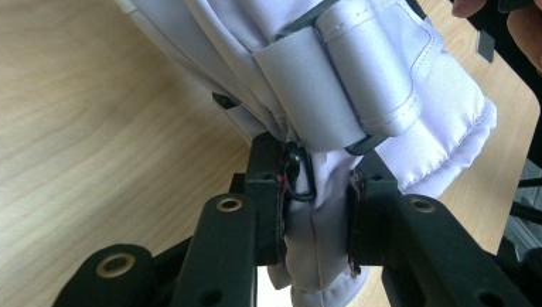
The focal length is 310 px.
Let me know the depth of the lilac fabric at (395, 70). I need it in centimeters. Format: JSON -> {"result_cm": 6.6}
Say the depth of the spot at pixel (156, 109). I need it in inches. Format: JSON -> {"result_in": 6.8}
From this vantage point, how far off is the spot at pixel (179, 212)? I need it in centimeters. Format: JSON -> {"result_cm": 15.8}
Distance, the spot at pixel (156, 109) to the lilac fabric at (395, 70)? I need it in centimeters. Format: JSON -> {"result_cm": 14.0}
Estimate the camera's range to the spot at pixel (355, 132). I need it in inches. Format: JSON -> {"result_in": 2.9}
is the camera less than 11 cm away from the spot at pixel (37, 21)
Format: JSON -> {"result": false}
